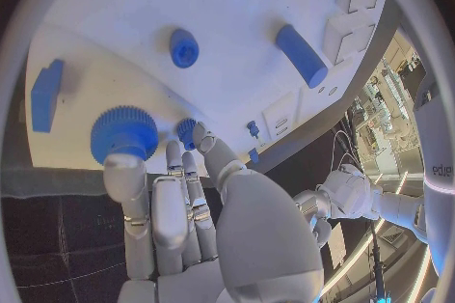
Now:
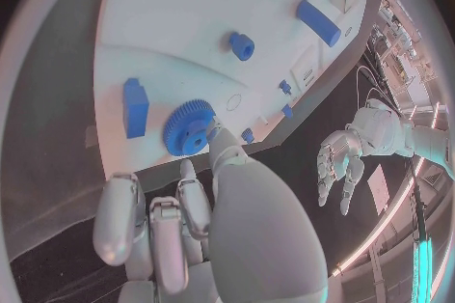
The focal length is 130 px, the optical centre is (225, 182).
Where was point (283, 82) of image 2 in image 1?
[252, 123]
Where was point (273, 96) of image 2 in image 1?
[238, 135]
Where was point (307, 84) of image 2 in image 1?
[279, 133]
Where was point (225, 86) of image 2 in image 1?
[172, 102]
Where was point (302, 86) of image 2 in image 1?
[273, 134]
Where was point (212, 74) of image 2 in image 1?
[155, 81]
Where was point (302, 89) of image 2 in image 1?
[272, 137]
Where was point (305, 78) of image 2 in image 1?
[277, 126]
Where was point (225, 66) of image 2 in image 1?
[169, 74]
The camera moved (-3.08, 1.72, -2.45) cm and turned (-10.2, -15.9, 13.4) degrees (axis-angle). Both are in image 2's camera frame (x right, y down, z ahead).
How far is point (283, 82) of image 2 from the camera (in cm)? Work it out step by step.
Same point in image 1: (252, 123)
Lens distortion: too large to triangulate
Depth by eye: about 17.8 cm
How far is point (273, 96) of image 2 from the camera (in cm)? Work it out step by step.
Same point in image 1: (238, 135)
Lens distortion: too large to triangulate
Depth by eye: about 20.7 cm
